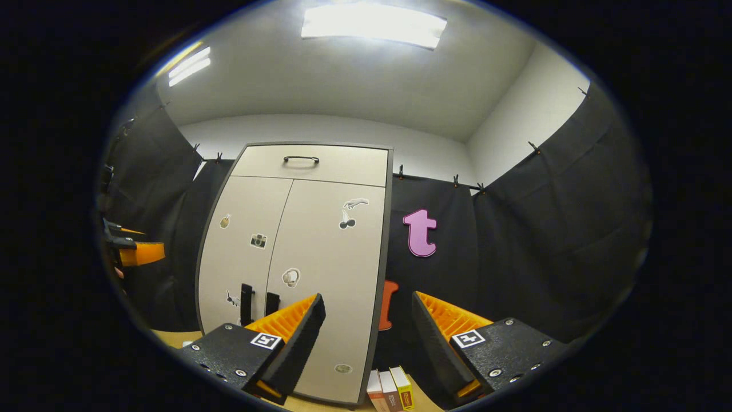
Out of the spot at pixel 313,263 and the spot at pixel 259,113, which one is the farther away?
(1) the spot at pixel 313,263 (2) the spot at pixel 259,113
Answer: (2)
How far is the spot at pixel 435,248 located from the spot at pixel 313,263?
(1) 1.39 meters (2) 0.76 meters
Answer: (2)
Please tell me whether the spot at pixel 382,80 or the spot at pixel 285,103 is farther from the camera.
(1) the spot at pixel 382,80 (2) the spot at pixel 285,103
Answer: (2)
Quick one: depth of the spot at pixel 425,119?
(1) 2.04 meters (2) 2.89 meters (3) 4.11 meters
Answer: (1)
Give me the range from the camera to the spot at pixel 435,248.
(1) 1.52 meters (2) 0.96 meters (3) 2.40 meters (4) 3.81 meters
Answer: (2)
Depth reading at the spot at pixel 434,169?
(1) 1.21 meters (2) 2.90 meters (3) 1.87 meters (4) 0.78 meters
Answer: (3)
